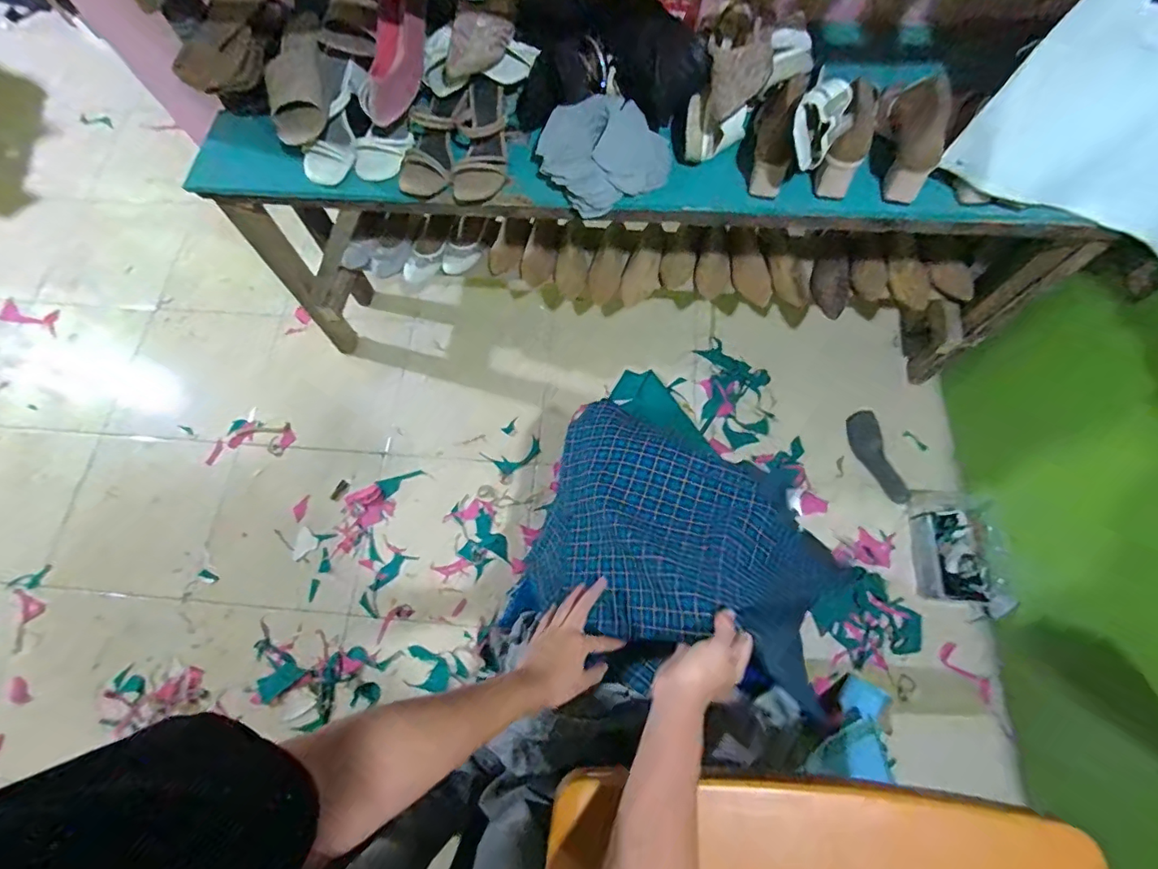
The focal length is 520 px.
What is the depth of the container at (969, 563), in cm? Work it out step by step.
Edges: (913, 492), (1010, 612)
Actual span ≈ 34.7 cm
Apparent span = √((1010 - 913)² + (612 - 492)²) = 154 px
Depth = focal length × actual span / apparent span = 520 × 34.7 / 154 = 117.2 cm
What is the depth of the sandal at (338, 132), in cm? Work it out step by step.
Edges: (342, 60), (335, 186)
Actual span ≈ 21.2 cm
Apparent span = √((342 - 335)² + (186 - 60)²) = 126 px
Depth = focal length × actual span / apparent span = 520 × 21.2 / 126 = 87.5 cm
